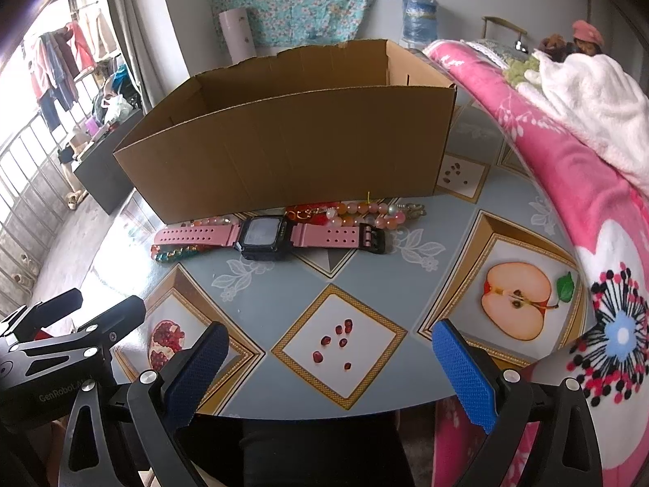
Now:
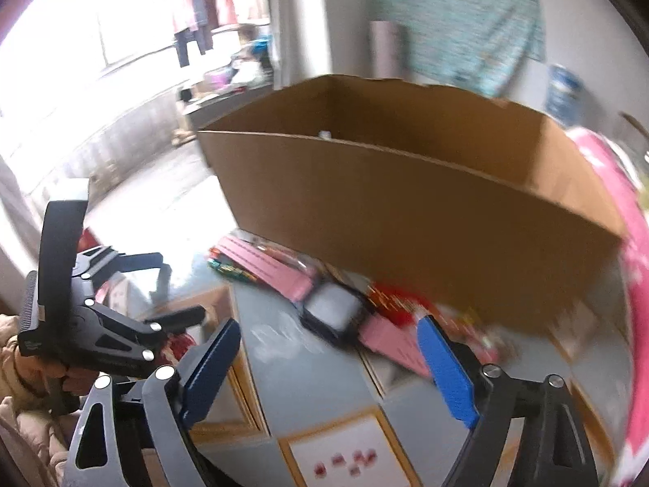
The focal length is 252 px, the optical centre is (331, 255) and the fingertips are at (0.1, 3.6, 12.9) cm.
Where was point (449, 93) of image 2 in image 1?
[299, 52]
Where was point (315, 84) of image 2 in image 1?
[184, 88]
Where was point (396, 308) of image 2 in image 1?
[311, 216]
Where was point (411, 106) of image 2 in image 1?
[272, 74]
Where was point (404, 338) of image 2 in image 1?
[327, 230]
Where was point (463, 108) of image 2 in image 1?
[314, 60]
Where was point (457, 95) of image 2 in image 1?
[308, 51]
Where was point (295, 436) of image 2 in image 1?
[284, 342]
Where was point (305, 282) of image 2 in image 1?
[235, 228]
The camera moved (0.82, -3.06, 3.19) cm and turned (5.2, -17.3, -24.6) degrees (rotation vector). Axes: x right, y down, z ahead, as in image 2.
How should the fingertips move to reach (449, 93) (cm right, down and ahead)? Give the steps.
In image 1: (299, 52)
Lens distortion: too large to triangulate
Depth ≈ 18.8 cm
Right of the camera ≈ 11.5 cm
Down from the camera ≈ -15.8 cm
Offset = (right, down, depth) − fingertips = (11.5, -15.8, 18.8) − (0.1, 3.6, 12.9) = (11.4, -19.4, 5.9) cm
Is that point where the fingertips would close? no
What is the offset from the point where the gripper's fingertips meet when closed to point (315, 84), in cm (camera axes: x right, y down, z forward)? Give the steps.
In image 1: (184, 88)
Lens distortion: too large to triangulate
Depth ≈ 21.3 cm
Right of the camera ≈ -1.7 cm
Down from the camera ≈ -17.4 cm
Offset = (right, down, depth) − fingertips = (-1.7, -17.4, 21.3) − (0.1, 3.6, 12.9) = (-1.8, -21.0, 8.4) cm
Is that point where the fingertips would close? no
